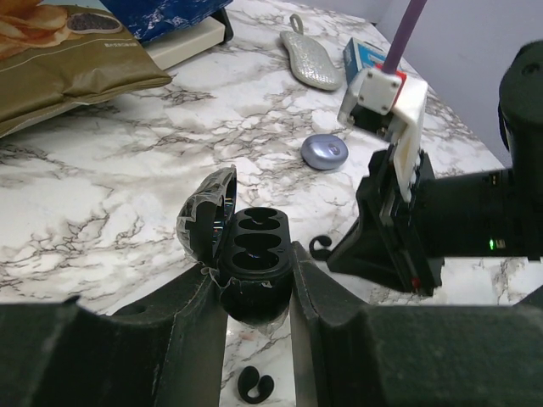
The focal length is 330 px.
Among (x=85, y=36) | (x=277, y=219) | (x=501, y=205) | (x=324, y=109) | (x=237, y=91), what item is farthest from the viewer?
(x=324, y=109)

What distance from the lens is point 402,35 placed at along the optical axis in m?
0.158

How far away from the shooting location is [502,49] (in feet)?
2.140

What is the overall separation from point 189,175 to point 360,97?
20.4cm

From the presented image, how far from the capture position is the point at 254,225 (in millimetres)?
138

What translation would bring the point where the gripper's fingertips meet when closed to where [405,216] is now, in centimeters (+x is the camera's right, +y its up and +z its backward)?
(8.5, 1.3, -4.8)

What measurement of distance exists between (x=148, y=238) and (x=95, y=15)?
222 millimetres

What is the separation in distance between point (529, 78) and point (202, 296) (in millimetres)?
156

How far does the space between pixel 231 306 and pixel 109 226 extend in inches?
8.12

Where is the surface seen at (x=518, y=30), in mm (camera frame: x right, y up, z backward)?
(468, 337, -628)

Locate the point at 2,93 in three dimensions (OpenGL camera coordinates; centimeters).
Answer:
(-20.5, 8.6, -24.8)

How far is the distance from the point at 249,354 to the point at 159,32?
0.347m

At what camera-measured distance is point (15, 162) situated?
271mm

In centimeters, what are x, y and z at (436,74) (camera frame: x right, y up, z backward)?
(37.9, 31.1, -76.7)

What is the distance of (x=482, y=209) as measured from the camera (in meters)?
0.193

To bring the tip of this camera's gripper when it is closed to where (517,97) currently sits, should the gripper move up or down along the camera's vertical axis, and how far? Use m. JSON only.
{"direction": "up", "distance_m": 0.064}

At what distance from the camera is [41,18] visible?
29.0cm

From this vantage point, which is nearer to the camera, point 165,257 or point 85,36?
point 165,257

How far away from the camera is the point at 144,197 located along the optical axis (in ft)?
0.978

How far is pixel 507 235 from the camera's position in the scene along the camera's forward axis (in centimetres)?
18.8

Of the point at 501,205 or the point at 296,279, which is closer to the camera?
the point at 296,279

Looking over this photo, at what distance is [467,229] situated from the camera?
0.652 ft

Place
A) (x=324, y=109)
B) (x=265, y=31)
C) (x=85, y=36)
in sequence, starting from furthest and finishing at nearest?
(x=265, y=31) → (x=324, y=109) → (x=85, y=36)

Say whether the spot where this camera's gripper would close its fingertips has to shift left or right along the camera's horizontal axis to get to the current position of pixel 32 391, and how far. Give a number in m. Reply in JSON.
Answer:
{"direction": "left", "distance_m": 0.017}

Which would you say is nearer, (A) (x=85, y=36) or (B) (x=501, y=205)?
(B) (x=501, y=205)

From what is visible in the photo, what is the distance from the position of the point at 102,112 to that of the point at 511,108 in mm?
344

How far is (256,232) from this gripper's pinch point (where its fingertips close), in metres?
0.025
